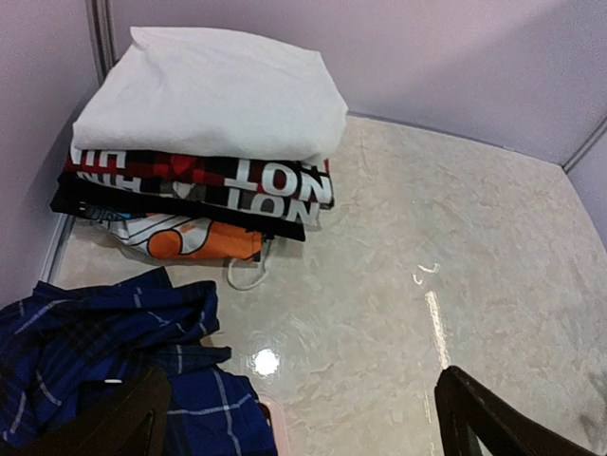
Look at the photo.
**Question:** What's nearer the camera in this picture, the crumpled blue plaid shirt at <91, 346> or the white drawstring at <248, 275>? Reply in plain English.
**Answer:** Between the crumpled blue plaid shirt at <91, 346> and the white drawstring at <248, 275>, the one closer to the camera is the crumpled blue plaid shirt.

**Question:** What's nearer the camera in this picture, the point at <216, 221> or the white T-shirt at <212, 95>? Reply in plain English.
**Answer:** Between the point at <216, 221> and the white T-shirt at <212, 95>, the one closer to the camera is the white T-shirt at <212, 95>.

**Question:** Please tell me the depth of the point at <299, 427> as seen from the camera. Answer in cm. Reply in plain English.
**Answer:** In camera coordinates, the point at <299, 427> has a depth of 28.2 cm.

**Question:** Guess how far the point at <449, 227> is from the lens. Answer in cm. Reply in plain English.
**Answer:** The point at <449, 227> sits 47.6 cm from the camera.

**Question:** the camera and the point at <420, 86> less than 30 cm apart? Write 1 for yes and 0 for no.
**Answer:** 0

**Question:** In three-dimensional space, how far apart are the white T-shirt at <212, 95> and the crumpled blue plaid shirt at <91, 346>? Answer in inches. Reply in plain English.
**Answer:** Between the white T-shirt at <212, 95> and the crumpled blue plaid shirt at <91, 346>, the distance is 9.1 in.

